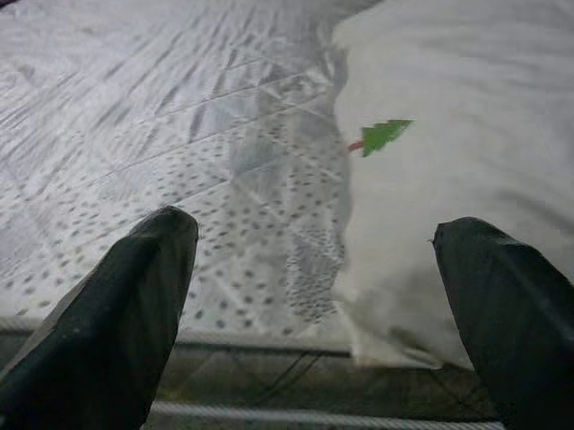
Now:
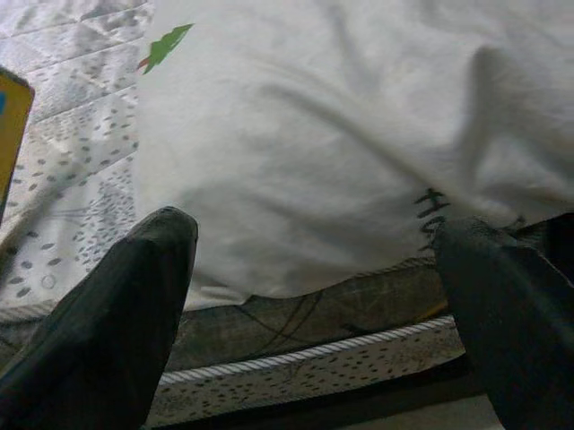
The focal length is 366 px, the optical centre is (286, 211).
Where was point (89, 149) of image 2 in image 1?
[280, 202]
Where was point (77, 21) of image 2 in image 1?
[256, 85]
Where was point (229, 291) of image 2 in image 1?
[430, 356]
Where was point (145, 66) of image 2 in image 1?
[361, 150]
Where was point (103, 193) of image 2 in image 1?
[297, 244]
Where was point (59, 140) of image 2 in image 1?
[257, 192]
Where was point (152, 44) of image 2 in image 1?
[363, 129]
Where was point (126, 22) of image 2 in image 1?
[294, 87]
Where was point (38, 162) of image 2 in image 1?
[244, 210]
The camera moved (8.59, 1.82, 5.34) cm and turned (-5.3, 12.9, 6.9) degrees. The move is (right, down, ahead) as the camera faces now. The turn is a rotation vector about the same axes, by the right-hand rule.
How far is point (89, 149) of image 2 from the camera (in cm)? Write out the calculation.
Same point in image 1: (280, 202)
Lens distortion: small
With the camera's turn undone = (280, 202) rotated by (5.3, -12.9, -6.9) degrees = (192, 173)
Parallax in x = 192 - 89 = 103 px
Pixels from centre = 192 - 286 = -94 px
Depth = (focal length × move right - pixels from centre × move ahead) / parallax = (366 × 8.59 - (-94) × 5.34) / 103 = (3143.94 - (-501.96)) / 103 = 3645.9 / 103 = 35.4 cm
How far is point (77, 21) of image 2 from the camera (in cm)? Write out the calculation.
Same point in image 1: (256, 85)
Lens distortion: small
With the camera's turn undone = (256, 85) rotated by (5.3, -12.9, -6.9) degrees = (148, 48)
Parallax in x = 148 - 77 = 71 px
Pixels from centre = 148 - 286 = -138 px
Depth = (focal length × move right - pixels from centre × move ahead) / parallax = (366 × 8.59 - (-138) × 5.34) / 71 = (3143.94 - (-736.92)) / 71 = 3880.86 / 71 = 54.7 cm
